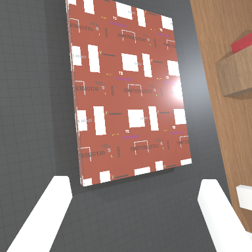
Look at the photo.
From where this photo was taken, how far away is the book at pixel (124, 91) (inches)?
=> 9.4 in
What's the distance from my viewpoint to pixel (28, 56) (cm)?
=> 21.5 cm
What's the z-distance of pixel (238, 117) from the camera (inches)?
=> 67.3 in
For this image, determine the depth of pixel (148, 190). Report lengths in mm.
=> 257 mm
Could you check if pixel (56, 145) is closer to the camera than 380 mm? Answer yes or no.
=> yes
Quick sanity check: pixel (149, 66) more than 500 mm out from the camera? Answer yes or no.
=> no
